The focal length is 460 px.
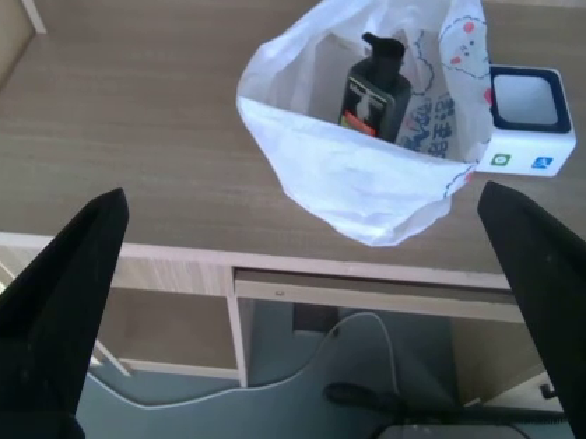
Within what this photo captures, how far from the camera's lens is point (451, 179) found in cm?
43.7

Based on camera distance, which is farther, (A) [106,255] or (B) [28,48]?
(B) [28,48]

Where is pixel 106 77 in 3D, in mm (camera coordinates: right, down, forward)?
(-243, -186, 592)

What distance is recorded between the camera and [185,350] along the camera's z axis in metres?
0.994

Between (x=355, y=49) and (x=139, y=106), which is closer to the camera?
(x=139, y=106)

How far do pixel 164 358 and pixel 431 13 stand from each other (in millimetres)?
817

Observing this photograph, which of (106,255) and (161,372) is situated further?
(161,372)

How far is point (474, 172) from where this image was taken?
545mm

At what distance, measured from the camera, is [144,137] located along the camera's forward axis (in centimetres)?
53.7

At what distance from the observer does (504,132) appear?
50.4 cm

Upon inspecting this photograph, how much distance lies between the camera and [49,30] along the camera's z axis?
638 millimetres

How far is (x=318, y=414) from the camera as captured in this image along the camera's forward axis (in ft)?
3.452

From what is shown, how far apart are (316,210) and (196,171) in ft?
0.496

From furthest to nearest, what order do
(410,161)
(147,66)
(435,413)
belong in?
1. (435,413)
2. (147,66)
3. (410,161)

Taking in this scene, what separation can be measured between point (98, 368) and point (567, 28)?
114.0cm

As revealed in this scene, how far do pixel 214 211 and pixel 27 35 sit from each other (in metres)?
0.409

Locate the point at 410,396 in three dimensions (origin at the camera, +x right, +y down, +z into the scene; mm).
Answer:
(271, 409, 1089)

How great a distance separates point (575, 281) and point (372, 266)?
37.3 centimetres

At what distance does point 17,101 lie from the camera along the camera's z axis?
556 mm

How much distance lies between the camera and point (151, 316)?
101.9 cm

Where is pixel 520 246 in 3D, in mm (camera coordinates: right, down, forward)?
(54, 7, 114)

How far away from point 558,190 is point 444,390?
708 millimetres

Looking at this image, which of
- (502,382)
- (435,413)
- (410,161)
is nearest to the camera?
(410,161)
